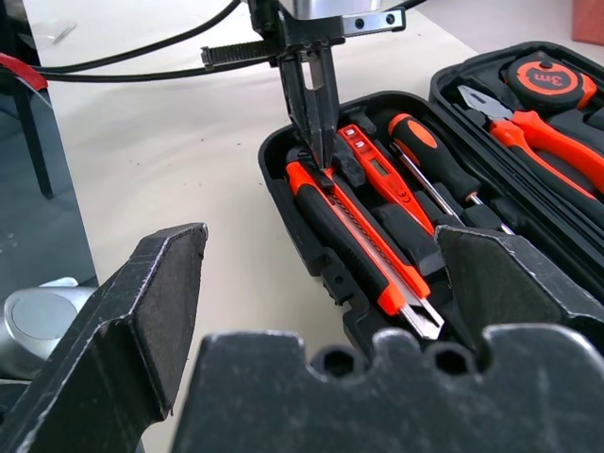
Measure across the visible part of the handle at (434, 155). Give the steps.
Actual size ≈ 2.2 cm
Opposite edges: (422, 168), (444, 146)
Size in pixels = √((444 - 422)² + (168 - 146)²) = 31 px
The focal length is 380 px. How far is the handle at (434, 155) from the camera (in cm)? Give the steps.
Distance from the camera = focal length · actual size / size in pixels = 380 · 2.2 / 31 = 27.0 cm
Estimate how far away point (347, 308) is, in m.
0.223
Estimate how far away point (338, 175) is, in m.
0.255
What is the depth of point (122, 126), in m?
0.313
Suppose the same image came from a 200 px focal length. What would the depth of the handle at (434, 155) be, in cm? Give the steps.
Distance from the camera = focal length · actual size / size in pixels = 200 · 2.2 / 31 = 14.2 cm
